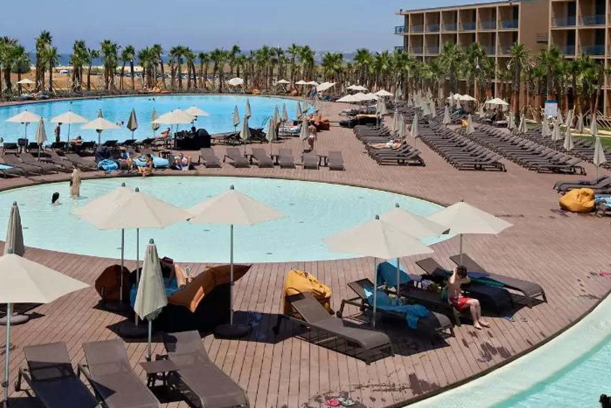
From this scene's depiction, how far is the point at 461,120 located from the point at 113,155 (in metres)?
26.4

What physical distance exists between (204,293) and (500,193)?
56.2ft

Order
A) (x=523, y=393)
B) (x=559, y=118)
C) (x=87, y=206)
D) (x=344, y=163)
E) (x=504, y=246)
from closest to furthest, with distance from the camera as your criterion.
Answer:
(x=523, y=393), (x=87, y=206), (x=504, y=246), (x=344, y=163), (x=559, y=118)

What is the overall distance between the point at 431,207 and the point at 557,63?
37.0 metres

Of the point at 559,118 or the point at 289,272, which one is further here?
the point at 559,118

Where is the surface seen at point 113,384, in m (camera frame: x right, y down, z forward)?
(-2.15, 2.01, 9.46)

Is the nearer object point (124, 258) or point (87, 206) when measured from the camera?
point (87, 206)

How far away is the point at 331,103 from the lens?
74037 millimetres

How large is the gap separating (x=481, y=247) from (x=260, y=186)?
1138 cm

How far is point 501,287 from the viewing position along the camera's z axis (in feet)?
47.6

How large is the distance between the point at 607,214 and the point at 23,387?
1811cm

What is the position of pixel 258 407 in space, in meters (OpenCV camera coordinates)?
(-0.54, 2.32, 9.74)

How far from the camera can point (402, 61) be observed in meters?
79.4

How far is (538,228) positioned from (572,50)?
4952 cm

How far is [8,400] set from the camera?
949 centimetres

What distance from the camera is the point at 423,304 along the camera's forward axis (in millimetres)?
13536

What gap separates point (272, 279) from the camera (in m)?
15.7

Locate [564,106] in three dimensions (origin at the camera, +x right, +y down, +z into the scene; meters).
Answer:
(18.79, -7.02, 65.14)

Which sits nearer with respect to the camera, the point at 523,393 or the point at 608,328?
the point at 523,393

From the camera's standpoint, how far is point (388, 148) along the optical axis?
37239mm

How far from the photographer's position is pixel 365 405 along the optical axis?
32.5ft

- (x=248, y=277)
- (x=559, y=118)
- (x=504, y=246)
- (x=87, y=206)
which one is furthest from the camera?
(x=559, y=118)

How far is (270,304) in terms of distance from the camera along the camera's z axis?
14.0 metres
